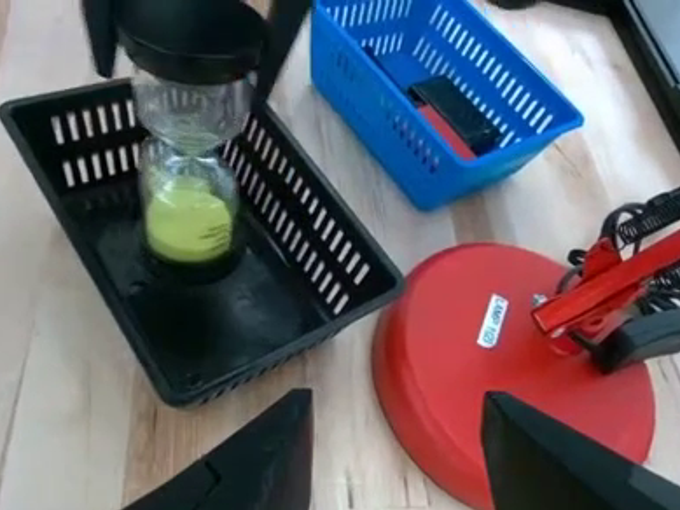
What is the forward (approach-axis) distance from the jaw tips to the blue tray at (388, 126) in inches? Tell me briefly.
Around 9.9 inches to go.
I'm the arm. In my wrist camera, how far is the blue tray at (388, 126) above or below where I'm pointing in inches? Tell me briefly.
1.7 inches up.
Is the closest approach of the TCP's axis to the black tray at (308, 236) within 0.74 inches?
No
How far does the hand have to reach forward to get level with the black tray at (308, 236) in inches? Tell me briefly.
7.1 inches in the pointing direction.
